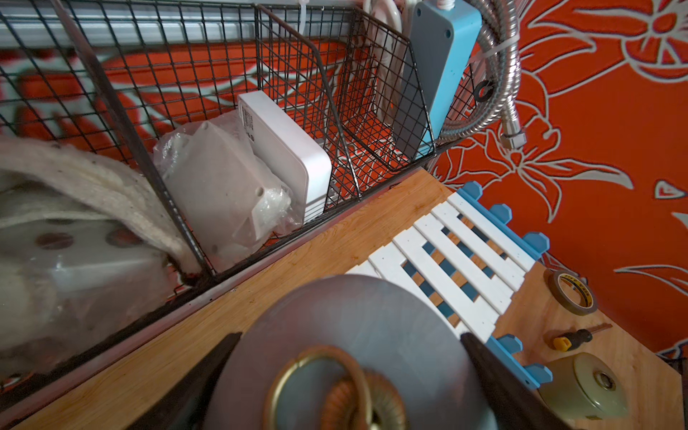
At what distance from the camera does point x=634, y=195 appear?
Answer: About 51.4 centimeters
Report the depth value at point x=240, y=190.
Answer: About 16.5 centimeters
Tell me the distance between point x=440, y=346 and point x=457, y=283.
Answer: About 15.5 centimeters
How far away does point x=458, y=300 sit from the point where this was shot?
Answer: About 19.7 centimeters
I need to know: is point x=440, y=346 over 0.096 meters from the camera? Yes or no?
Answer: No
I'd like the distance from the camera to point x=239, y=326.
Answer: About 39.4 centimeters
